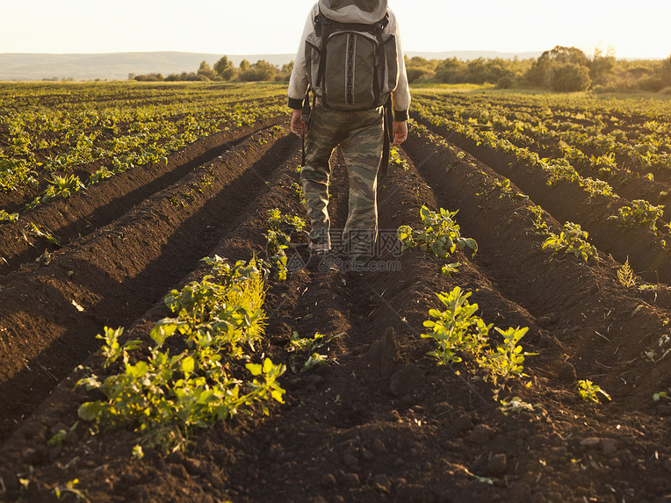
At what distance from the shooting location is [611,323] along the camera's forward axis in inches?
146

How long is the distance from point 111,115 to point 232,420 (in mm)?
18169

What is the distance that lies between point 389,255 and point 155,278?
2.62m

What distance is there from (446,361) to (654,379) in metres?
1.33

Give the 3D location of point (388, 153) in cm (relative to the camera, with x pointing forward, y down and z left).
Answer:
(474, -101, -54)

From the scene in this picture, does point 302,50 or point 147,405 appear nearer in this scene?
point 147,405

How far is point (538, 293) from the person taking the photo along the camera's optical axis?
4.54m

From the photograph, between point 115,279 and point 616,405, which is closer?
point 616,405

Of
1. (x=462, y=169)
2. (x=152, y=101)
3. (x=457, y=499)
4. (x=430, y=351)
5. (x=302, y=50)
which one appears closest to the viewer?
(x=457, y=499)

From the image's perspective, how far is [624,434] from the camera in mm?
2436

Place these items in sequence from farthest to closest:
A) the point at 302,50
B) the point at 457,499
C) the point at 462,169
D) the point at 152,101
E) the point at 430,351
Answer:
the point at 152,101
the point at 462,169
the point at 302,50
the point at 430,351
the point at 457,499

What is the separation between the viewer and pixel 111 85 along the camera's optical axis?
49.0m

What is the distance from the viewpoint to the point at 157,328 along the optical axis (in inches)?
102

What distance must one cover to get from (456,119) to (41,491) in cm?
1789

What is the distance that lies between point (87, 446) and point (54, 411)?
1.22ft

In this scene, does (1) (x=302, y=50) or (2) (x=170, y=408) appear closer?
(2) (x=170, y=408)

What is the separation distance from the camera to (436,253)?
15.7ft

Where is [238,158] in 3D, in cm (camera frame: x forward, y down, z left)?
(980, -197, 206)

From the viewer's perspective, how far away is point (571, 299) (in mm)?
4184

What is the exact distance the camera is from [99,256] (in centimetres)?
477

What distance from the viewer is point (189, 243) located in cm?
614

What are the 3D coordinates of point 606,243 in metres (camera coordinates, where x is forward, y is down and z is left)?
(5.95, -0.10, -3.48)

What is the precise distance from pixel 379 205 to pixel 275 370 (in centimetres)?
528
